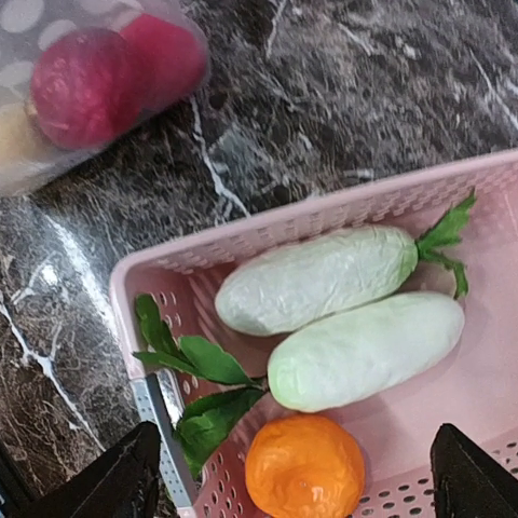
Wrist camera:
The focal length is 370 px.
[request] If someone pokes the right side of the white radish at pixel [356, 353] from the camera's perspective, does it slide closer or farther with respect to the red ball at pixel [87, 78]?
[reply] closer
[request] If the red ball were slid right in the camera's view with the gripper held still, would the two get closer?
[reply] yes
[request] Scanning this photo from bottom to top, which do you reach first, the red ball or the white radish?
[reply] the white radish
